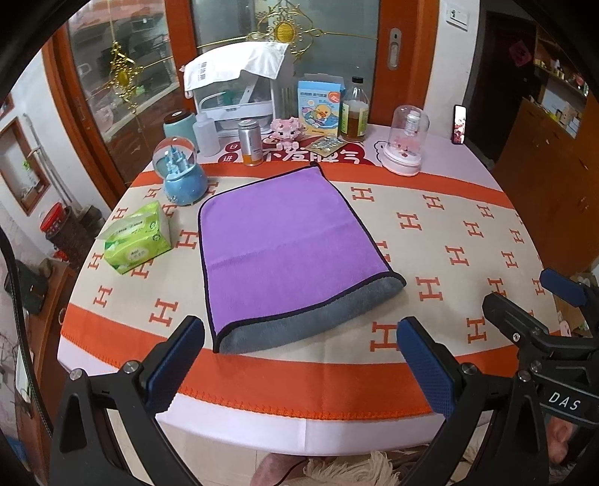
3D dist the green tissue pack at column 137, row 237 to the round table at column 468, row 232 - 66.2 cm
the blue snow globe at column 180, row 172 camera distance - 41.2 cm
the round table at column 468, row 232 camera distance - 40.2 cm
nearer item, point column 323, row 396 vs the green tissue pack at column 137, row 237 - point column 323, row 396
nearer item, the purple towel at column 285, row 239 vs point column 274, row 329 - point column 274, row 329
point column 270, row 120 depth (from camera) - 60.0 cm
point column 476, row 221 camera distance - 42.2 cm
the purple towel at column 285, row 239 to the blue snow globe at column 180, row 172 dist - 26.5 cm
